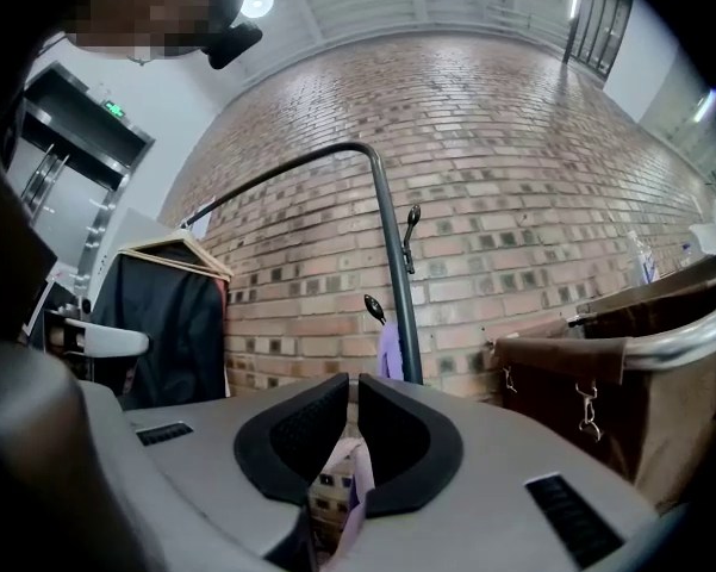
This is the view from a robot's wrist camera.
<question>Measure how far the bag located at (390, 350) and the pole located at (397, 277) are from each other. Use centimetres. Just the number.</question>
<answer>10.1</answer>
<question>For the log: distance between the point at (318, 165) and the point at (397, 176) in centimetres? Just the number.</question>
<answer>36.1</answer>
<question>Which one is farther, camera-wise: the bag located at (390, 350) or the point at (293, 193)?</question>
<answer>point at (293, 193)</answer>
